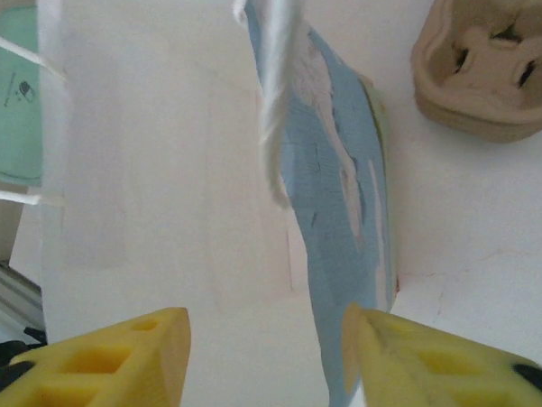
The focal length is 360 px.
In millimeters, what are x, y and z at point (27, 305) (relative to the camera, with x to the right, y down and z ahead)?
(-405, 169, 583)

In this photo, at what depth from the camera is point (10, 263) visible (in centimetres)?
62.1

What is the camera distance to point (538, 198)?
0.986 ft

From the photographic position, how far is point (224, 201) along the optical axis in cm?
43.6

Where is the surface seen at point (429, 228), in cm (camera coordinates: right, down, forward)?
(15.0, 2.4, 33.6)

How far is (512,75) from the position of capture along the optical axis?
26.6cm

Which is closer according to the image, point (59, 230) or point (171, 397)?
point (171, 397)

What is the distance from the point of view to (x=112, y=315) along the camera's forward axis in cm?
49.3

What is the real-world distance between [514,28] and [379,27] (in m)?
0.139

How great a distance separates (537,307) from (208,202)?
1.138ft

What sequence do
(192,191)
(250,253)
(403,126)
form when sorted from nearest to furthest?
(403,126) < (250,253) < (192,191)

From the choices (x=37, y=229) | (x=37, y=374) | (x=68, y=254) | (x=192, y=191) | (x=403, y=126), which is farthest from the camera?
(x=37, y=229)

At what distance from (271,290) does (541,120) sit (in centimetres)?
28.8

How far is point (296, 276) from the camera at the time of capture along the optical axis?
0.389 meters

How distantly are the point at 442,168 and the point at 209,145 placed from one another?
10.64 inches

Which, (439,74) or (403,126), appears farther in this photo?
(403,126)

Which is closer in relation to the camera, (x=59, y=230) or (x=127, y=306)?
(x=127, y=306)

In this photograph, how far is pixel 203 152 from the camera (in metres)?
0.454

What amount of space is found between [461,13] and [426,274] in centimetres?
22.1

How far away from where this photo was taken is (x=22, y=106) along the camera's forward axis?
19.42 inches

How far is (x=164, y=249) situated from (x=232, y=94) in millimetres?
219

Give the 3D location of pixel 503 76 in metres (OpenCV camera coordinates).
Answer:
(0.179, -0.098, 0.269)

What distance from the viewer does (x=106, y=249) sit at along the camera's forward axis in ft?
1.673
